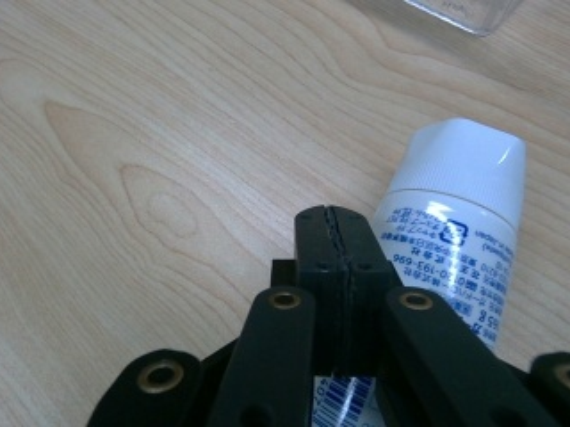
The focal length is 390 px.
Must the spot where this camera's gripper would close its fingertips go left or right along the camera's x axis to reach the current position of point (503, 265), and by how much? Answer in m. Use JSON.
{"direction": "right", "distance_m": 0.052}

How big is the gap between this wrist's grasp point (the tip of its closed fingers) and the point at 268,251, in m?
0.035

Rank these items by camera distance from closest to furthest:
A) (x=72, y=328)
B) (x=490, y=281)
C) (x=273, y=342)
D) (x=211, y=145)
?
(x=273, y=342) → (x=490, y=281) → (x=72, y=328) → (x=211, y=145)

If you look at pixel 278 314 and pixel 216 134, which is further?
pixel 216 134

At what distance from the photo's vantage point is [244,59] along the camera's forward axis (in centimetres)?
18.0

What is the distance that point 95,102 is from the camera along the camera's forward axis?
0.179m

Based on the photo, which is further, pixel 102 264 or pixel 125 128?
pixel 125 128

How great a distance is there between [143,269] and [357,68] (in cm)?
12.3

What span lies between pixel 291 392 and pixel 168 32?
191 millimetres

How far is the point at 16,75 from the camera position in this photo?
191 mm

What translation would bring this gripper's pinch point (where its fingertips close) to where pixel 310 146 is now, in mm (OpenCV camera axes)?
(-1, -34, 45)

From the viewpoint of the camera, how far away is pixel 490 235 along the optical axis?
0.369 ft

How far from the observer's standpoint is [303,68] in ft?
0.572

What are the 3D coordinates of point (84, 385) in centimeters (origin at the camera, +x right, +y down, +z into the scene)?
(-6.6, 5.7, 12.8)

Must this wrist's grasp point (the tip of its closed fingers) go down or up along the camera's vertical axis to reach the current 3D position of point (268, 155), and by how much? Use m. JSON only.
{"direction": "up", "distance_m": 0.030}

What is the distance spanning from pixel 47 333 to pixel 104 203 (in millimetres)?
51

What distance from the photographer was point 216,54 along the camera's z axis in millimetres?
184

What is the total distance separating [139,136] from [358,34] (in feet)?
0.361

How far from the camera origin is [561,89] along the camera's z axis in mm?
156

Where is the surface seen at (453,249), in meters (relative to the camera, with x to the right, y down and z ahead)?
(0.048, 0.010, 0.108)

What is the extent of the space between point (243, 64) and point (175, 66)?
32 mm

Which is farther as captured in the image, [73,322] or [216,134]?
[216,134]

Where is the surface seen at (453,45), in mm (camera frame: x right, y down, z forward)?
(76, -76, 171)

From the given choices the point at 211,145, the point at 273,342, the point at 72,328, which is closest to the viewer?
the point at 273,342

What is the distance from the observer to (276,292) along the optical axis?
7.5cm

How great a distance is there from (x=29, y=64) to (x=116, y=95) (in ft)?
0.179

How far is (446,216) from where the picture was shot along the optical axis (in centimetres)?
11.4
